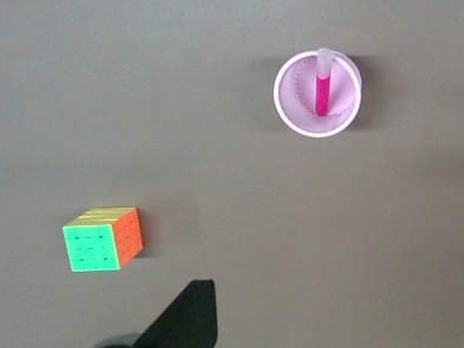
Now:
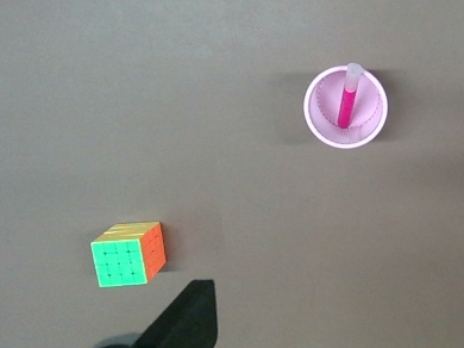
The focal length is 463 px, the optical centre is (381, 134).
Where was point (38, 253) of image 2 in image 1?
[15, 235]
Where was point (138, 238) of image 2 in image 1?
[111, 224]
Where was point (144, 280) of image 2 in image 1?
[117, 266]
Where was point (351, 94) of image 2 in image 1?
[324, 81]
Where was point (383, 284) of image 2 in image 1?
[363, 277]
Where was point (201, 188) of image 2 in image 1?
[177, 175]
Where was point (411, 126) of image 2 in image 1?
[392, 116]
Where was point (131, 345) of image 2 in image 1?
on the gripper
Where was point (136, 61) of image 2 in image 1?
[110, 43]
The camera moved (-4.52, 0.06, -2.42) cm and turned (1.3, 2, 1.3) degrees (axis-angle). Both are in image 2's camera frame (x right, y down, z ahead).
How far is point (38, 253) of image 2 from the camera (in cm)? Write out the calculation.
Same point in image 1: (15, 235)
Lens distortion: too large to triangulate
Estimated depth: about 62.0 cm
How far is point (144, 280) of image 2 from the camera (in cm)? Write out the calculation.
Same point in image 1: (117, 266)
Lens distortion: small
Corrected for the turn = (117, 266) rotated by (-1.3, -2, -1.3) degrees = (96, 287)
Shift in x = 96 - 144 = -48 px
Pixels from centre = 96 - 381 = -285 px
Depth = (focal length * move right - pixels from centre * move ahead) / shift = (463 * (-4.52) - (-285) * (-2.42)) / (-48) = (-2092.76 - 689.7) / (-48) = -2782.46 / (-48) = 58.0 cm
